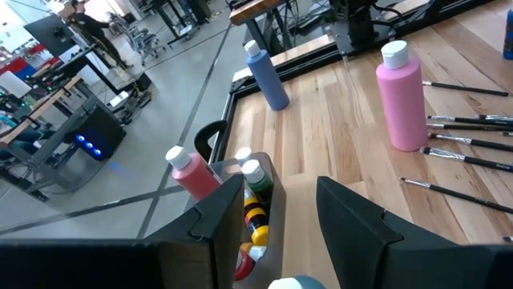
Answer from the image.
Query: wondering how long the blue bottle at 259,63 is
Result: approx. 16.8 centimetres
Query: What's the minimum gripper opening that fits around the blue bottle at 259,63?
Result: approx. 4.8 centimetres
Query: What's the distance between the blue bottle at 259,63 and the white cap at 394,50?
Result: approx. 30.2 centimetres
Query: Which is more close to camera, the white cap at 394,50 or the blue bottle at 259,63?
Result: the white cap
